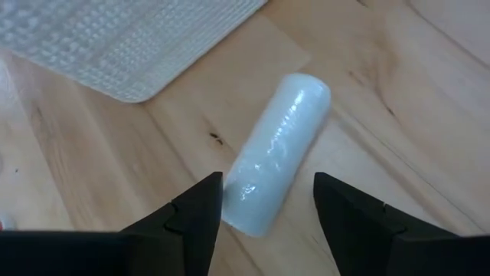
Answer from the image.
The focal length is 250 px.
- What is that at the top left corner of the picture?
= A white, textured, basket-like object
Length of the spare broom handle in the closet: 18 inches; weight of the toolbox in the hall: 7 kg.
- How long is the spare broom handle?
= 18 inches
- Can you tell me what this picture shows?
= A black gripper reaches toward a glossy white cylindrical object on a light wooden surface, with part of a white textured item nearby.
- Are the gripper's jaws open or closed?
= Open
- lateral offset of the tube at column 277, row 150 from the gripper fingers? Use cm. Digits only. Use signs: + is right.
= 0.5
